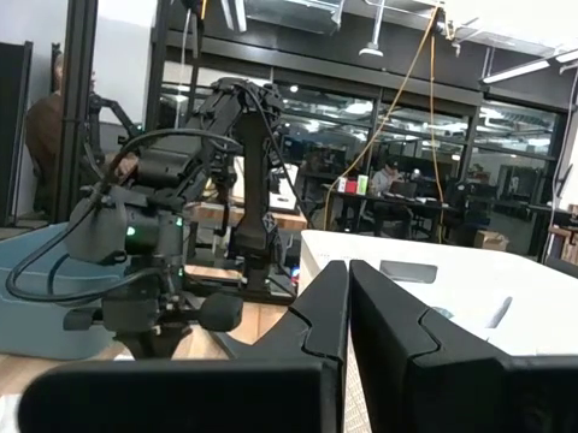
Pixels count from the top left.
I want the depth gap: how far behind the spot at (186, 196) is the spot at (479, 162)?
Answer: ~4.38 metres.
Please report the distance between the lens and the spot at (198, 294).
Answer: ~0.79 metres.
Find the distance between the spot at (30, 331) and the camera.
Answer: ~0.50 metres.
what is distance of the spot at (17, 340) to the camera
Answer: ~0.51 metres.
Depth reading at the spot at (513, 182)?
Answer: ~4.77 metres.
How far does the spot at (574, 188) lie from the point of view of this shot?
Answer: ~4.10 metres.
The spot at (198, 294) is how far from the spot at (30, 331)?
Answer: ~0.32 metres.
